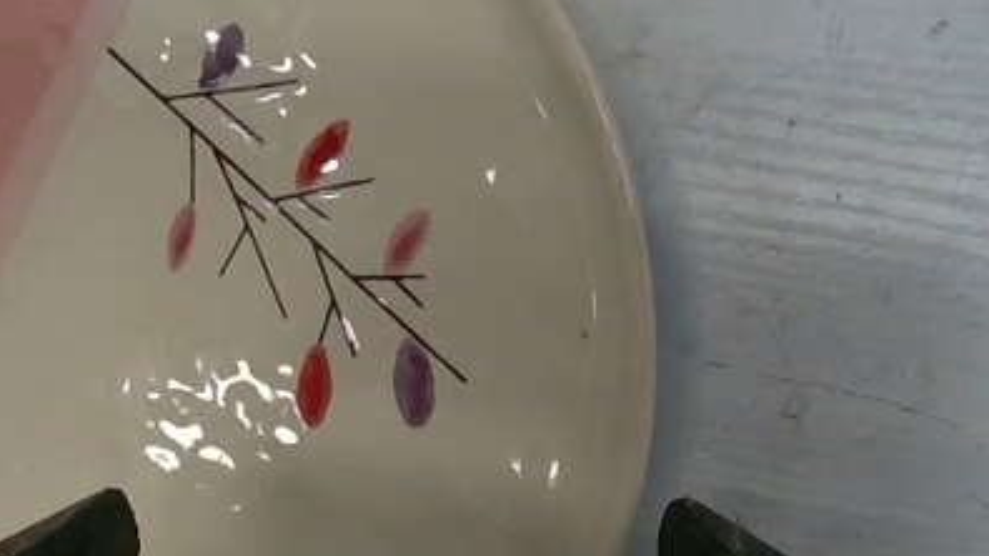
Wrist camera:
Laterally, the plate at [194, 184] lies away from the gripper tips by 0.039 m to the left.
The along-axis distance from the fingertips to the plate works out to 0.067 m.
